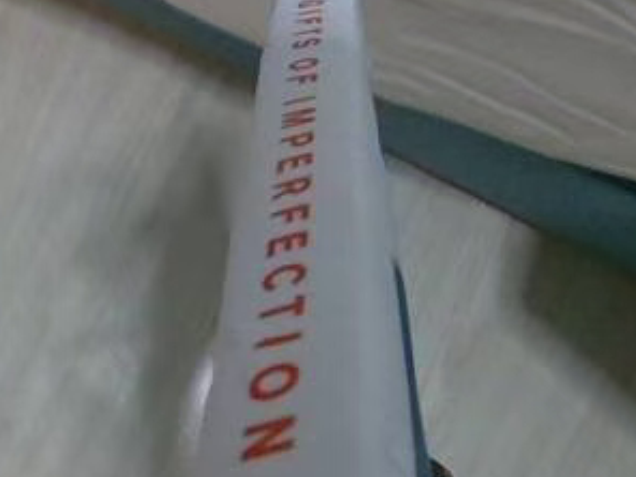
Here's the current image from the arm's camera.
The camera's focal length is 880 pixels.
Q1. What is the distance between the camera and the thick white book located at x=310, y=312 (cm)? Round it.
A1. 8

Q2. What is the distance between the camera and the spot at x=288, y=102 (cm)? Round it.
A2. 12

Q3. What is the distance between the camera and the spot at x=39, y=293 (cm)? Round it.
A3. 66

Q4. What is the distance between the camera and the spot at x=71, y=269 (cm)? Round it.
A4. 66

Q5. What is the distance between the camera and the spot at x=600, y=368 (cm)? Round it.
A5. 69

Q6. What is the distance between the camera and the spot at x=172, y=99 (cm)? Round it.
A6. 69

